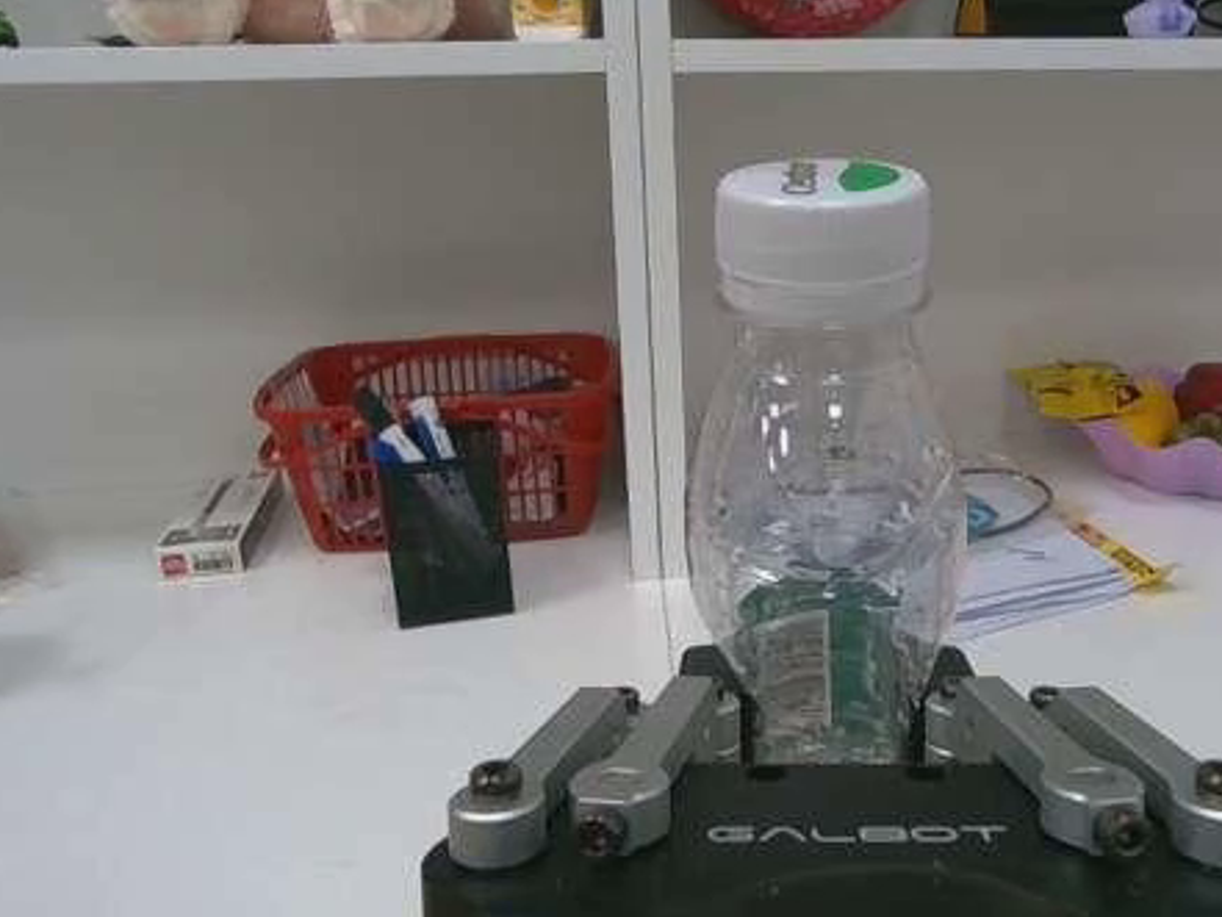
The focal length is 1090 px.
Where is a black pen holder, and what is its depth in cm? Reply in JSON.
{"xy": [447, 530], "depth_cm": 66.3}
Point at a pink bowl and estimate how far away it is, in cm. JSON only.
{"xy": [1195, 436], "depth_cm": 84.3}
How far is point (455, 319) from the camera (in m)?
0.90
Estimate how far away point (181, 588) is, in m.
0.73
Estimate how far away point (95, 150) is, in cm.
81.3
